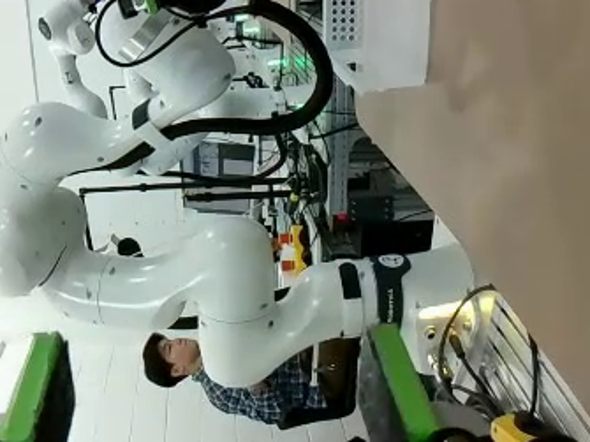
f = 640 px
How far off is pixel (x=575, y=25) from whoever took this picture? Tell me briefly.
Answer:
From where the picture was taken, pixel (x=575, y=25) is about 1.3 ft away.
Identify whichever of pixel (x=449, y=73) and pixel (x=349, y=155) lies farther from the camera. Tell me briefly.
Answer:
Between pixel (x=449, y=73) and pixel (x=349, y=155), the one lying at greater depth is pixel (x=349, y=155).
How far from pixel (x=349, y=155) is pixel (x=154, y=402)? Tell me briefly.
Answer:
The direct distance between pixel (x=154, y=402) and pixel (x=349, y=155) works out to 6.7 ft.
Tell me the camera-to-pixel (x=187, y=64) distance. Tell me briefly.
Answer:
Pixel (x=187, y=64) has a depth from the camera of 2.3 ft.
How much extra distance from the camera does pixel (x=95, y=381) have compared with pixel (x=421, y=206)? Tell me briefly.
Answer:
From the camera, pixel (x=95, y=381) is more distant than pixel (x=421, y=206) by 4.6 ft.
